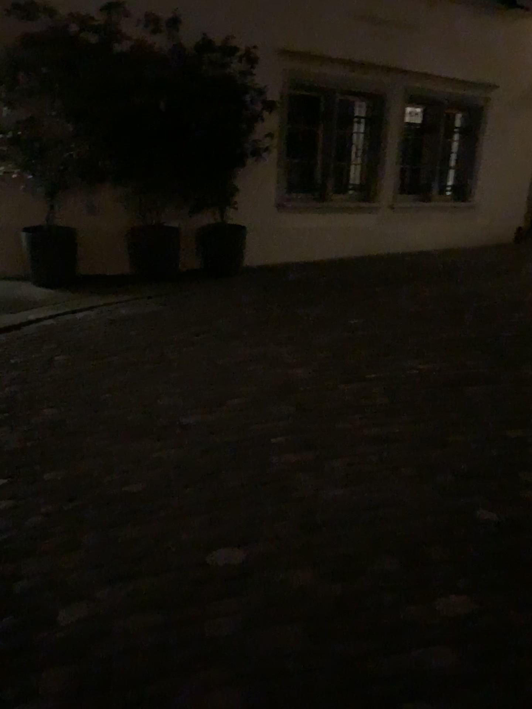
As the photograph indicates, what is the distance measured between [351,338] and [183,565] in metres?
2.76

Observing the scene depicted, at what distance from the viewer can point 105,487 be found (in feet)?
8.13

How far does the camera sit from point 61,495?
2418 mm

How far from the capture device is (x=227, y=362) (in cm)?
394

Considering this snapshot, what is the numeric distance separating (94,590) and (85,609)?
0.28 feet

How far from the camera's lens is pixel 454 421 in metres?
3.09

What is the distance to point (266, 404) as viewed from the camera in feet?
10.8

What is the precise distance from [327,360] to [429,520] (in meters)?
1.85

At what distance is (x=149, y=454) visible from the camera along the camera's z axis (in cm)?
275

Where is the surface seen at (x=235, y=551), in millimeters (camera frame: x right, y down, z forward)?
(-104, 725, 2088)

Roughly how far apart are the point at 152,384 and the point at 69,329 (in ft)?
4.88

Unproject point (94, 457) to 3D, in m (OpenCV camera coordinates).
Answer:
(-0.79, 0.51, 2.72)

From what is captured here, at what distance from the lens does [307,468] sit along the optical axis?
265 cm

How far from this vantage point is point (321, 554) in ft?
6.81

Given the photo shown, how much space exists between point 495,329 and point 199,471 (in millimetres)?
3055

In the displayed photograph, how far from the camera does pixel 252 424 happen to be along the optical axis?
3074 mm

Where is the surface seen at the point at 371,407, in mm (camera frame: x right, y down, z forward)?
(589, 335, 3262)
